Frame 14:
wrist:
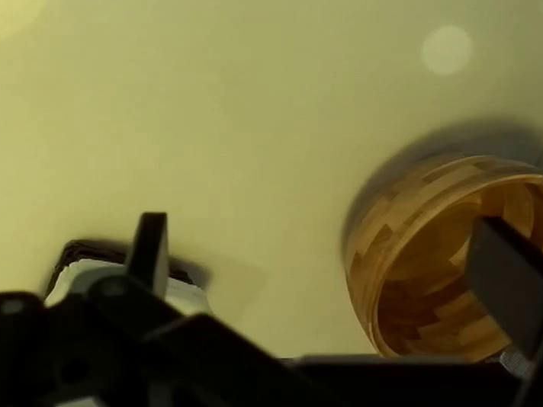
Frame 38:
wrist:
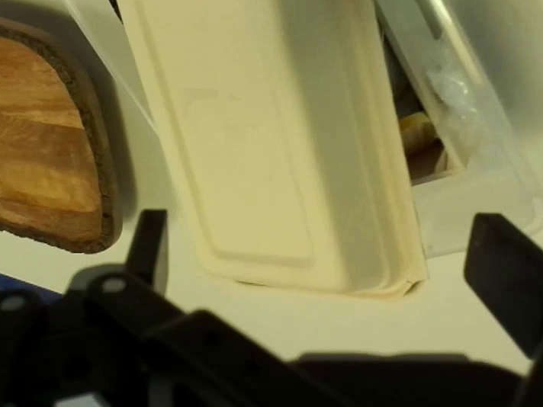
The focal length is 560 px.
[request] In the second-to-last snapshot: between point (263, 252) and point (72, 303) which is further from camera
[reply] Point (263, 252)
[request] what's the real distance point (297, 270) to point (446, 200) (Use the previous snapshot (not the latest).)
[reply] Roughly 22.7 centimetres
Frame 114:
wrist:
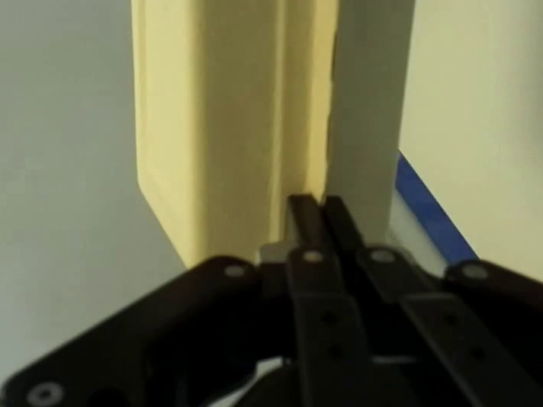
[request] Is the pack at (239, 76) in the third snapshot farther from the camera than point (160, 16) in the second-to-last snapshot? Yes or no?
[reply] No
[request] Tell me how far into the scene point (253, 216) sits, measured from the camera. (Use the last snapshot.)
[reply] Roughly 17.2 centimetres
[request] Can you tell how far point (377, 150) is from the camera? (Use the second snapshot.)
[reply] Roughly 28.1 centimetres
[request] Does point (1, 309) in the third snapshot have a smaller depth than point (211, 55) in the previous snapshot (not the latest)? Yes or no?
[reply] No
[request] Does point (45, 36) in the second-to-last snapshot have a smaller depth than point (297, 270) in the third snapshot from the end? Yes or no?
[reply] Yes
